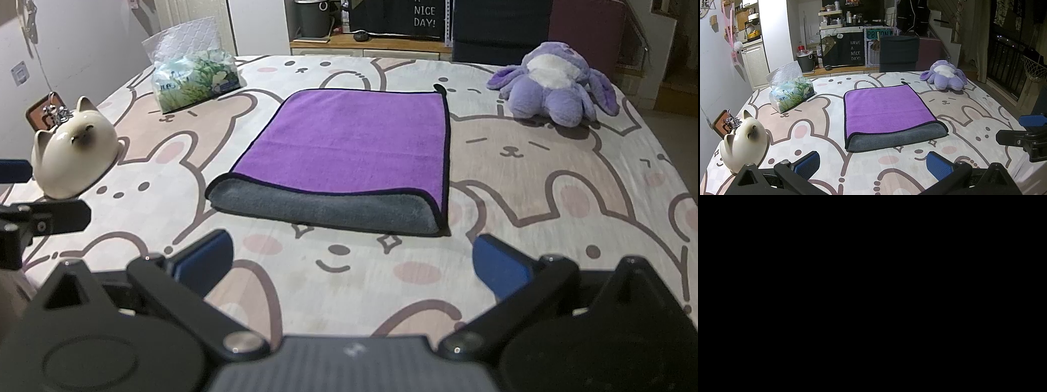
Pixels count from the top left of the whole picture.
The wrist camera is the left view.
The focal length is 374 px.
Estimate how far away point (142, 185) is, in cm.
50.7
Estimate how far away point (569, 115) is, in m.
0.52
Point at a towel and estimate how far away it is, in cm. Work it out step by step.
Pixel: (354, 140)
Endpoints: (239, 157), (450, 160)
Apparent size = √((450 − 239)² + (160 − 157)²) = 211 px
Actual size ≈ 30.7 cm
Distance = focal length × actual size ÷ apparent size = 374 × 30.7 ÷ 211 = 54.4 cm
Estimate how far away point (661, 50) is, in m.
1.77
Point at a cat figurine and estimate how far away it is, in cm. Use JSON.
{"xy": [74, 155], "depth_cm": 47.4}
